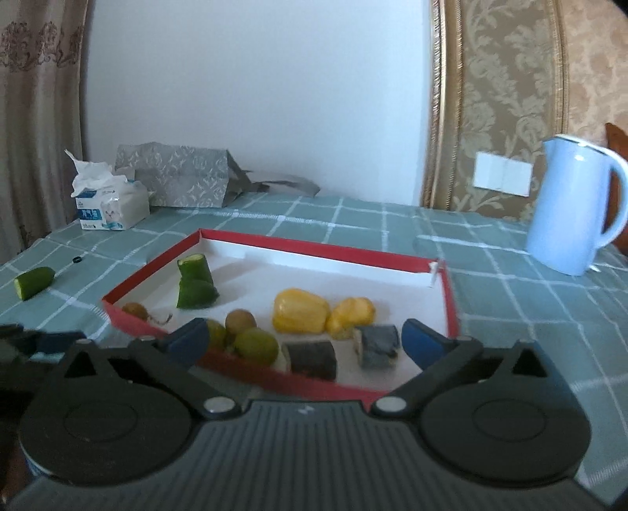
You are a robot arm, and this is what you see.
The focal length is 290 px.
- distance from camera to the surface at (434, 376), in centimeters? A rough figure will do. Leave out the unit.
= 7
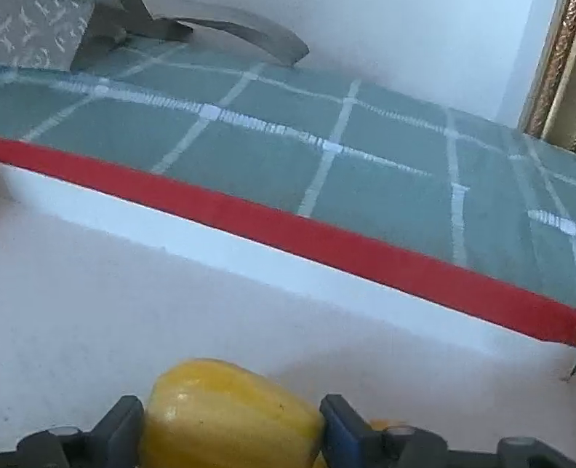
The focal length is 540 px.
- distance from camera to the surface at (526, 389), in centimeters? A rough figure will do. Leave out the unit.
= 21
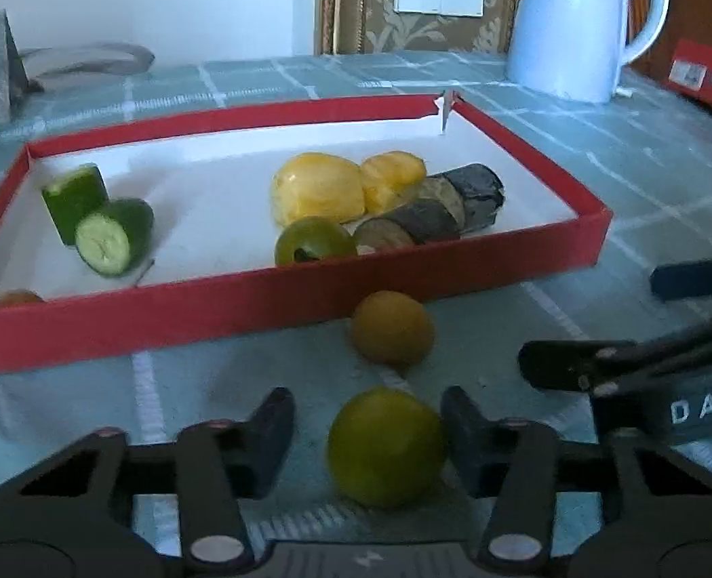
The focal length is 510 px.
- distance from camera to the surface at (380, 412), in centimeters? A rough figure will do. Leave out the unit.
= 13
